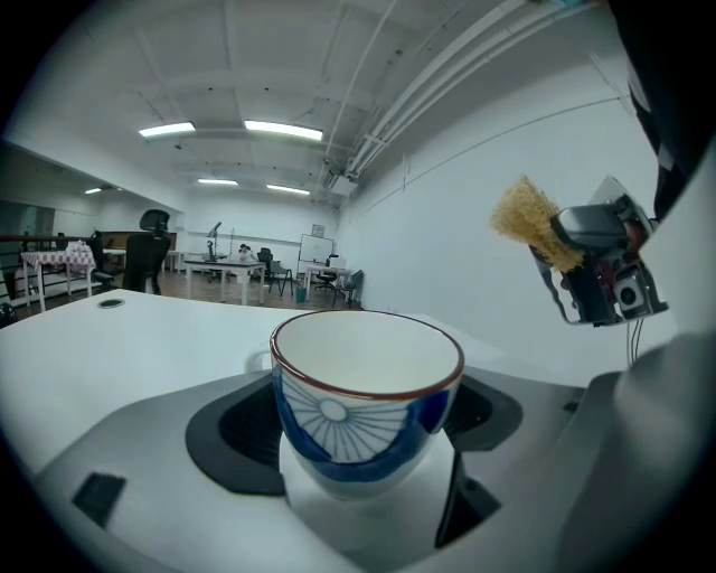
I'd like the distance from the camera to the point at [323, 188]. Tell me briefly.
From the lens, the point at [323, 188] is about 481.5 cm away.
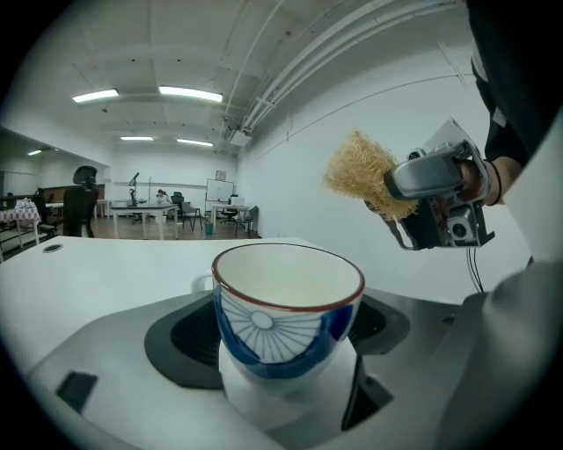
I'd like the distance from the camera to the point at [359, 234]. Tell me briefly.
From the lens, the point at [359, 234] is about 120.9 cm away.
